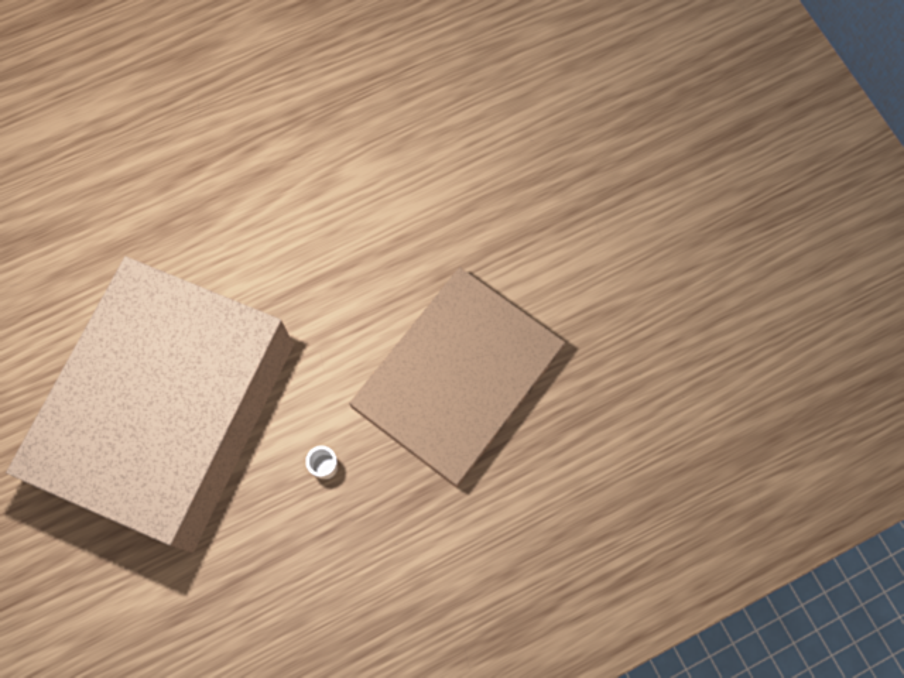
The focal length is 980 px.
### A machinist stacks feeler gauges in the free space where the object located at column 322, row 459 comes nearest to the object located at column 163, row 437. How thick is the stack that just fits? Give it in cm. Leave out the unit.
8

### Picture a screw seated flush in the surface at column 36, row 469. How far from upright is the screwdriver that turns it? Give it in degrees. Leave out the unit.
0

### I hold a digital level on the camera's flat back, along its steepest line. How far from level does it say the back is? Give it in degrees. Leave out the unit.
17

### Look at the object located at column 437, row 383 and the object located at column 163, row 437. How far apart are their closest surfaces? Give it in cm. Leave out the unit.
9

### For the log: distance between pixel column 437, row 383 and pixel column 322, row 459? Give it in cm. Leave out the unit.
16

